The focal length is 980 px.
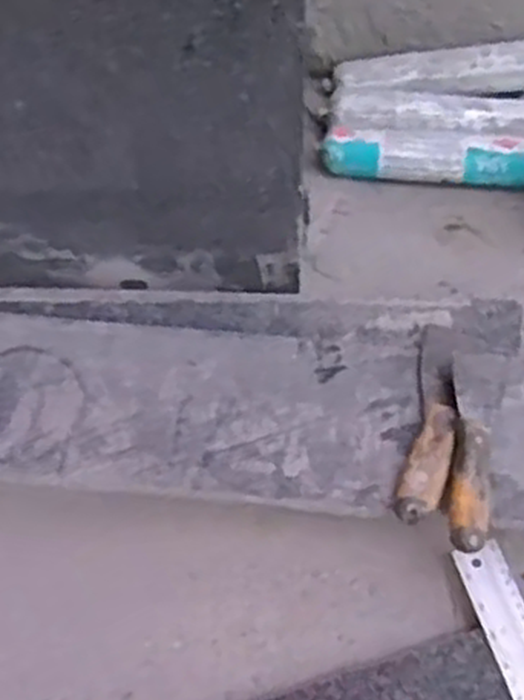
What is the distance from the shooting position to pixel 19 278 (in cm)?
92.1

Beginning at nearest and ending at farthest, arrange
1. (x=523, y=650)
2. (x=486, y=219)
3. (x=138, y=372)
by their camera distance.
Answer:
(x=523, y=650), (x=138, y=372), (x=486, y=219)

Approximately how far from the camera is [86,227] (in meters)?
0.866

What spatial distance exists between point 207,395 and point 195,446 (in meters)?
0.046

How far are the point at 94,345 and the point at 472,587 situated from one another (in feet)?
1.226

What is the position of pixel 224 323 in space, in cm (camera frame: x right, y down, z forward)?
(-3.2, -2.2, 86.1)

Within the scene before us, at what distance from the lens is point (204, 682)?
753mm

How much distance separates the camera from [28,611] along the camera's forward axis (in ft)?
2.713

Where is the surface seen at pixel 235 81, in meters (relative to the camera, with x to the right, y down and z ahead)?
(-0.019, -0.192, 0.722)

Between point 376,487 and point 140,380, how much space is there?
0.216 metres

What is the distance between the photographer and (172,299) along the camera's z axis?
0.889m

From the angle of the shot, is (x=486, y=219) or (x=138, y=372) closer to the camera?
(x=138, y=372)

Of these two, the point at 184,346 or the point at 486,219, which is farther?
the point at 486,219

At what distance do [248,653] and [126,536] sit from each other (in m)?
0.148

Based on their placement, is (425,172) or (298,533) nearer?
(298,533)

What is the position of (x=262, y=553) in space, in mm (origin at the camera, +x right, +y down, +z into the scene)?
(1, 173, 821)

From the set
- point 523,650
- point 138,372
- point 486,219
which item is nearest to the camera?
point 523,650

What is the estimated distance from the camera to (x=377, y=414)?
31.39 inches

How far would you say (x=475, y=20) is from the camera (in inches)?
41.57

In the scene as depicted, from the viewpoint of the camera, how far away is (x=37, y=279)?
0.924m

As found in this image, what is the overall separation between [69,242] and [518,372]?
40.7cm

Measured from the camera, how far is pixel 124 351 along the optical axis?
83.5 centimetres

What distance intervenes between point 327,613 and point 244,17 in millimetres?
459
